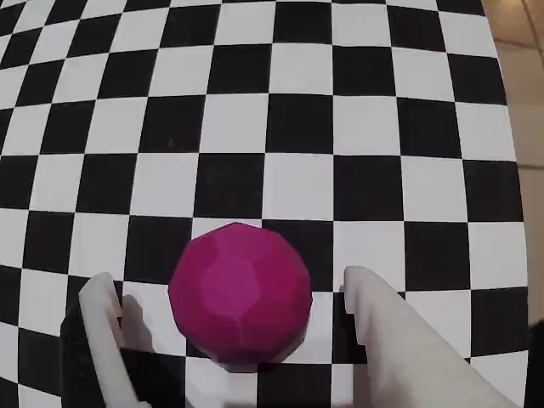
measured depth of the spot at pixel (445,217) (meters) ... 0.13
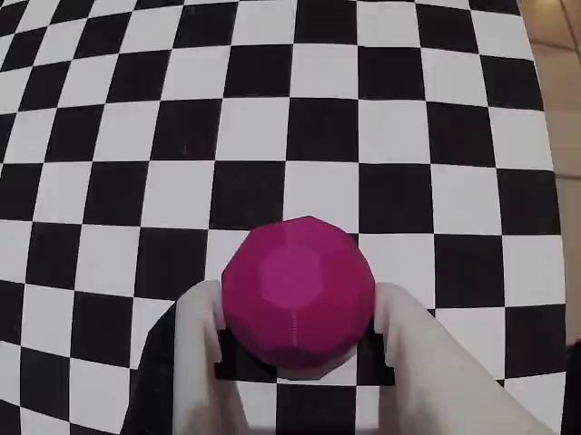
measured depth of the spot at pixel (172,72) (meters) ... 0.15
